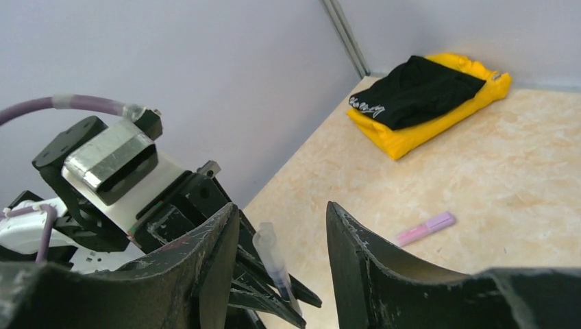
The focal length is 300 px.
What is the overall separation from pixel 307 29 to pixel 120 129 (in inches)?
31.35

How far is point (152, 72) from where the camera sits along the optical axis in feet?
2.236

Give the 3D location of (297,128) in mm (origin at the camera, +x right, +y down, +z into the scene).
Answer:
(22, -120, 938)

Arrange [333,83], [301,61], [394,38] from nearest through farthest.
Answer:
[394,38] → [301,61] → [333,83]

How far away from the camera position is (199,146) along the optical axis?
2.602 feet

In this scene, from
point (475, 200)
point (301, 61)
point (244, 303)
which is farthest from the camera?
point (301, 61)

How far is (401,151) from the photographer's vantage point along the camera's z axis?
0.639m

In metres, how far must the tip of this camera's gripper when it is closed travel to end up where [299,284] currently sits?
0.086

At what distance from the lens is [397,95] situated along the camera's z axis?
2.320ft

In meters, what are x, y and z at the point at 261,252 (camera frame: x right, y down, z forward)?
(-0.014, 0.042, 0.146)

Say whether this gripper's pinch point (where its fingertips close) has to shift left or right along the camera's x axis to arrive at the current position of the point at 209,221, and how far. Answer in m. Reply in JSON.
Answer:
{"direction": "left", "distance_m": 0.026}

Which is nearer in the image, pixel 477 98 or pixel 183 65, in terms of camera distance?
pixel 477 98

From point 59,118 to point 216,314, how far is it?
0.702m

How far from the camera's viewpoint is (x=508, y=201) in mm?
482

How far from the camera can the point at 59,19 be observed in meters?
0.567

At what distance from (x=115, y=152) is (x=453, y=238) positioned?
51.3cm

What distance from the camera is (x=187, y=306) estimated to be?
7.0 cm

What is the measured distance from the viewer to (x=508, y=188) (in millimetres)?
496

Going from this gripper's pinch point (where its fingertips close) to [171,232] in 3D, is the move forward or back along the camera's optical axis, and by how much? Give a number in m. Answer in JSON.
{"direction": "forward", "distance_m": 0.041}

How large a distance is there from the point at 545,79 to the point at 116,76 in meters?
0.897

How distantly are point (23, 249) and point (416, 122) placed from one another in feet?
2.279

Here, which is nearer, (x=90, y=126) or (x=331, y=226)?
(x=331, y=226)

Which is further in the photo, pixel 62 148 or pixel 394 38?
pixel 394 38

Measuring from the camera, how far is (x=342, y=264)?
103 millimetres

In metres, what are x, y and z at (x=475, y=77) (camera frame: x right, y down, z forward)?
(0.391, -0.189, 0.621)

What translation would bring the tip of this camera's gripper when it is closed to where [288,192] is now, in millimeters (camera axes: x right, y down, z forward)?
(-1, 50, 646)

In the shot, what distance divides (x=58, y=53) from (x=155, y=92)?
0.619 feet
